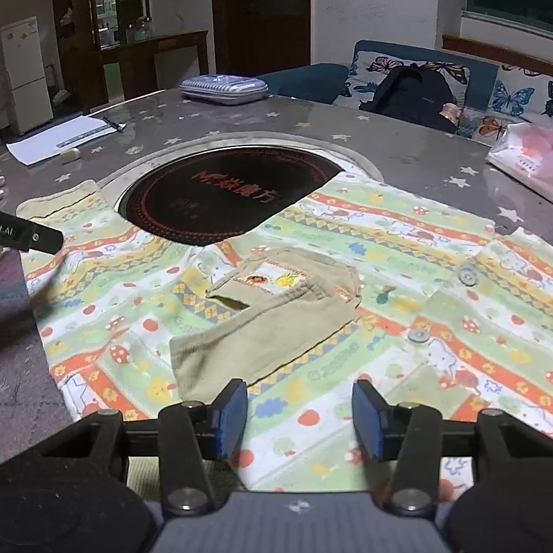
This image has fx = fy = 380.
Q1. Measure the cloth at 269,335 for me, longest side.
A1. 0.099 meters.

Q2. How far away from the viewer does the cloth at 269,335 sit?
A2. 0.190 meters.

